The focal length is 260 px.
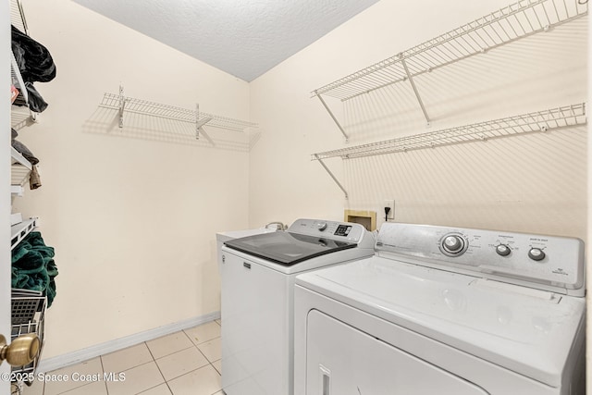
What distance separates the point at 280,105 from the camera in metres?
2.60

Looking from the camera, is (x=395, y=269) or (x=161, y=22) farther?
(x=161, y=22)

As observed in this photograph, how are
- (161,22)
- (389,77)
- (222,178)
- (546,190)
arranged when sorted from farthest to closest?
(222,178)
(161,22)
(389,77)
(546,190)

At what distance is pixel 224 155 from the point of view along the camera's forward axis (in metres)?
2.81

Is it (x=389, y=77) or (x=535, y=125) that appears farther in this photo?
(x=389, y=77)

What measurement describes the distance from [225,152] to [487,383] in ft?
8.77

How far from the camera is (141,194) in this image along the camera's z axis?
7.50 feet

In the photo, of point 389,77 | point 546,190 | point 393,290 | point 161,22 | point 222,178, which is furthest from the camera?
point 222,178

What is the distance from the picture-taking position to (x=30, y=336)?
1.79 feet

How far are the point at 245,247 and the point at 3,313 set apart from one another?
0.96m

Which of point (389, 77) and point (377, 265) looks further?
point (389, 77)

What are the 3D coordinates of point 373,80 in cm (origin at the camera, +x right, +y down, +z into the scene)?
(52, -79, 179)

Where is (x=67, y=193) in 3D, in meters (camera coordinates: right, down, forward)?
(-1.69, -0.03, 1.95)

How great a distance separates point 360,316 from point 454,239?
0.62 m

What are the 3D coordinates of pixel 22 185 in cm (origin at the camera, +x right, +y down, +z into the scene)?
(-185, -8, 178)

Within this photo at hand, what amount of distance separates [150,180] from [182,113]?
2.33 ft

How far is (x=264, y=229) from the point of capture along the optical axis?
2.45m

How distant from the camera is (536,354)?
56 centimetres

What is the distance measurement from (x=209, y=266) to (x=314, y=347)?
193cm

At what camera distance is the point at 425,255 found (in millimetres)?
1241

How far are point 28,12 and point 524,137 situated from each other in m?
3.10

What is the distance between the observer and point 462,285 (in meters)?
1.00

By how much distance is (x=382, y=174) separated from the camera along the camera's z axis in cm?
177
